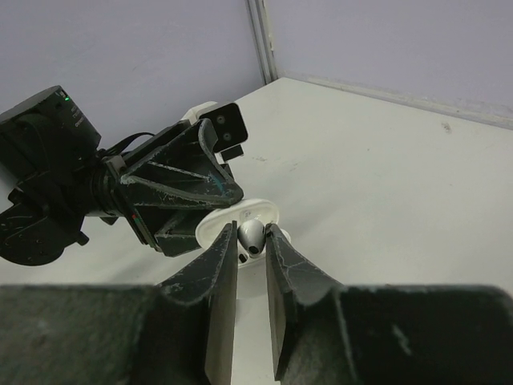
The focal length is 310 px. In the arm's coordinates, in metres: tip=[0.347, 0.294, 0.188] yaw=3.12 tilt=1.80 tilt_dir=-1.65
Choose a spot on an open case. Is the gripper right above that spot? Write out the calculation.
Open case: at (215, 225)
Going straight down, the gripper lands at: (298, 382)
Gap right in the picture ≈ -0.022 m
Gap up in the picture ≈ 0.018 m
Picture right, in the arm's axes = (cos(yaw), sin(yaw)) = (cos(3.12), sin(3.12)) = (-1.000, 0.022)
Picture up, in the arm's axes = (-sin(yaw), cos(yaw)) = (-0.022, -1.000)
Move = gap right × picture right + gap up × picture up = -0.022 × (-1.000, 0.022) + 0.018 × (-0.022, -1.000) = (0.022, -0.018) m
Goal = tip + move = (0.347, 0.294) + (0.022, -0.018) = (0.369, 0.276) m
Length of the move = √(0.022² + (-0.018)²) = 0.028 m
Lined up (within 0.02 m)? 0.028 ≥ 0.02, so no
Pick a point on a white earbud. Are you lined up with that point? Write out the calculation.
White earbud: at (252, 235)
Going straight down, the gripper lands at: (298, 382)
Gap right in the picture ≈ 0.001 m
Gap up in the picture ≈ -0.008 m (measured parallel to the ground, though from here the point appears above the landing spot)
Picture right, in the arm's axes = (cos(yaw), sin(yaw)) = (cos(3.12), sin(3.12)) = (-1.000, 0.022)
Picture up, in the arm's axes = (-sin(yaw), cos(yaw)) = (-0.022, -1.000)
Move = gap right × picture right + gap up × picture up = 0.001 × (-1.000, 0.022) + (-0.008) × (-0.022, -1.000) = (-0.001, 0.008) m
Goal = tip + move = (0.347, 0.294) + (-0.001, 0.008) = (0.346, 0.302) m
Length of the move = √((-0.001)² + 0.008²) = 0.008 m
Lined up (within 0.02 m)? 0.008 < 0.02, so yes
